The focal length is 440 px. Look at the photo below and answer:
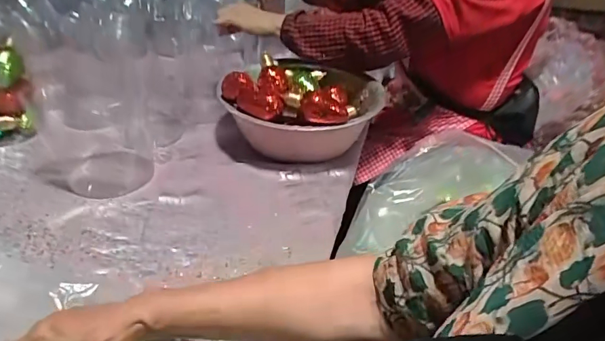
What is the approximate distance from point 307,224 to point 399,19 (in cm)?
40.3

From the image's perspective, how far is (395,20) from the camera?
77.4 centimetres

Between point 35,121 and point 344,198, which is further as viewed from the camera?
point 35,121

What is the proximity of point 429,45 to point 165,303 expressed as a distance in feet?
2.15

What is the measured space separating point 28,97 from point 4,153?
105 millimetres

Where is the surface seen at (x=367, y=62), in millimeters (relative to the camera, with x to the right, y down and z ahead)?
(123, -204, 834)

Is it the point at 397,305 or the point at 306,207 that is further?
the point at 306,207

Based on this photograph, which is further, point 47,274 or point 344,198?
point 344,198

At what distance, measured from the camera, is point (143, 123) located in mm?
849

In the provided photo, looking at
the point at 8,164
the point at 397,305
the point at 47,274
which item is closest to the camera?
the point at 397,305

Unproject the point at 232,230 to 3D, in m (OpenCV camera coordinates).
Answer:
(-0.097, 0.084, 0.612)

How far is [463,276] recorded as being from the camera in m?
0.28

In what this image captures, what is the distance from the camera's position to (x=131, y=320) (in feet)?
1.19

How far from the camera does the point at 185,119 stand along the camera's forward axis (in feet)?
2.83

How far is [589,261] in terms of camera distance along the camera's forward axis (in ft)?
0.60

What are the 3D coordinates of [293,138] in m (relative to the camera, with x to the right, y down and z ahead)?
(-0.014, -0.049, 0.684)

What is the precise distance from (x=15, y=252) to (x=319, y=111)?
1.468 feet

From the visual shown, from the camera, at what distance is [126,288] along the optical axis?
53.0cm

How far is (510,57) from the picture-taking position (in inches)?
34.09

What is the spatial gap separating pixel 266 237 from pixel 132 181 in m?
0.25

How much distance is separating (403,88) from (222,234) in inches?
25.19

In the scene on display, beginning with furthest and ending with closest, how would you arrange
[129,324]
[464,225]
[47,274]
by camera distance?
[47,274], [129,324], [464,225]

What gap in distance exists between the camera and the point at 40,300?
0.50 meters
